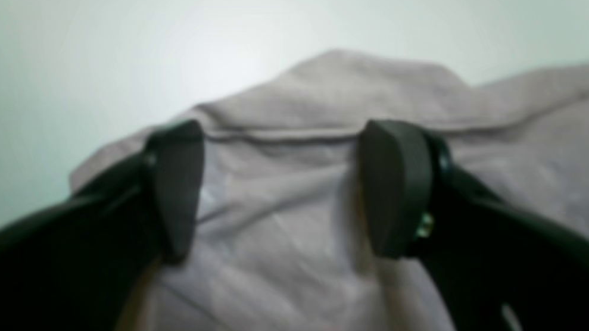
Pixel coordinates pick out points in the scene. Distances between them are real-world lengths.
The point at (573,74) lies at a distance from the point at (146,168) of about 0.180 meters.
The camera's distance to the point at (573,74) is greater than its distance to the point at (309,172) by 0.027 meters.
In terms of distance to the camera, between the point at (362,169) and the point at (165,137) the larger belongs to the point at (362,169).
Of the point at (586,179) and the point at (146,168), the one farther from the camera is the point at (586,179).
